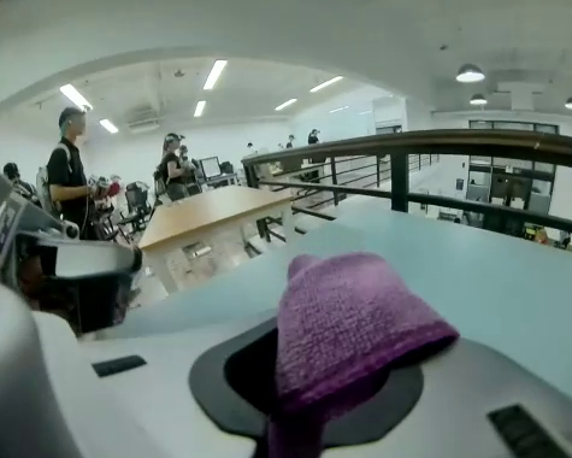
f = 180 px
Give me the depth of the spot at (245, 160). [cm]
166.1 cm
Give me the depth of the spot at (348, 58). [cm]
182.4 cm
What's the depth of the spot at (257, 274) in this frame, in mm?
392 mm
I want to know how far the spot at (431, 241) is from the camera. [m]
0.354 m
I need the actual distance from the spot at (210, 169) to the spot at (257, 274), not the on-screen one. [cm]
388.4 cm
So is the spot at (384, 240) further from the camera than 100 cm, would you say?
No
